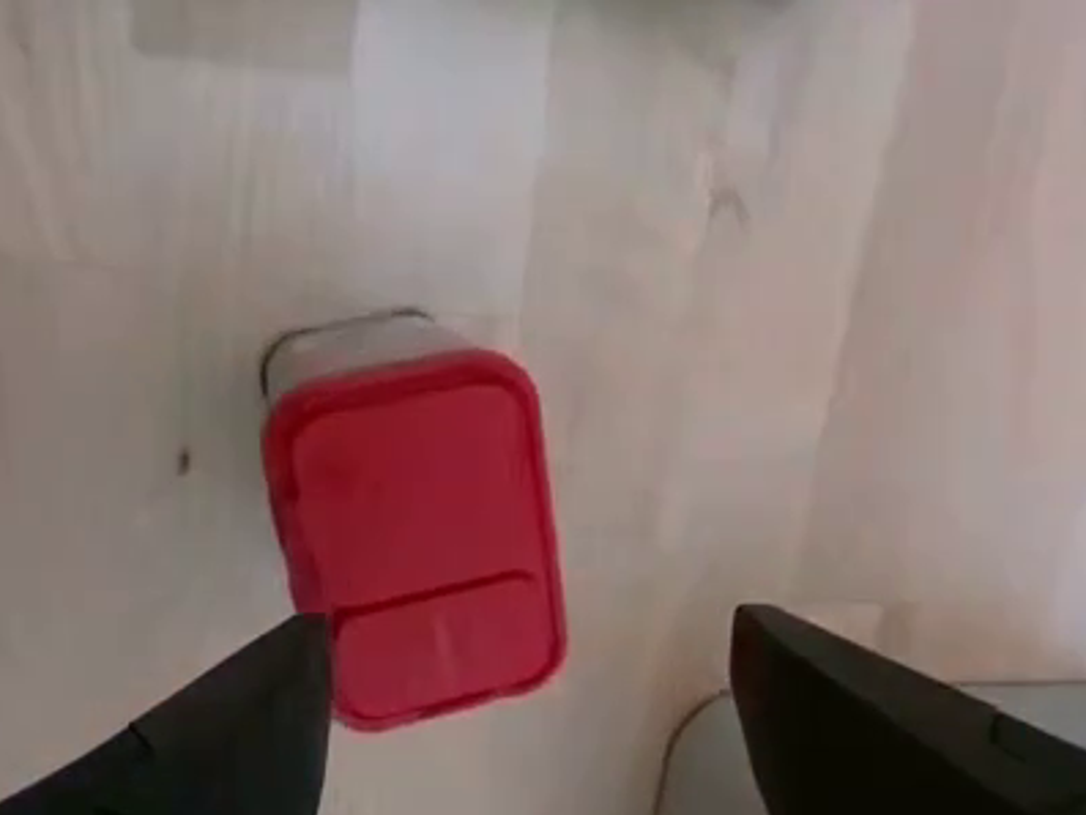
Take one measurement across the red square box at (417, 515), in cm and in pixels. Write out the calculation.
Physical size ~ 4.7 cm
Edge pixels: (277, 538), (550, 495)
Size in pixels = sqrt((550 - 277)**2 + (538 - 495)**2) = 276 px
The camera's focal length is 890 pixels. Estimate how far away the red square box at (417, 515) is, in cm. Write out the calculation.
Distance = focal length * physical size / size in pixels = 890 * 4.7 / 276 = 15.2 cm
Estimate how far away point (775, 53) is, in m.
0.219
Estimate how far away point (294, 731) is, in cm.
8.6
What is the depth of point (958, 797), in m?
0.065
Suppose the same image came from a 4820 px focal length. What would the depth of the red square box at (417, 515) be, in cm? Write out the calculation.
Distance = focal length * physical size / size in pixels = 4820 * 4.7 / 276 = 82.1 cm
